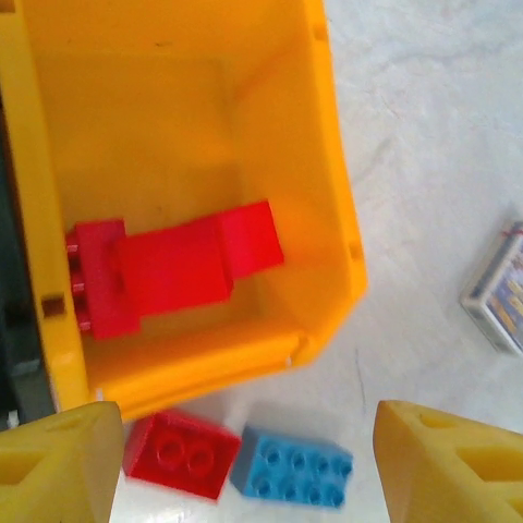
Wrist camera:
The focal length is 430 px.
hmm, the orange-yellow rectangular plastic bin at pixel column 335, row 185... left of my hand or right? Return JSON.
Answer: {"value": "right"}
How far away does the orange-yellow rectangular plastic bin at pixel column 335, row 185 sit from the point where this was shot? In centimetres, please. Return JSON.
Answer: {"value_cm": 17.2}
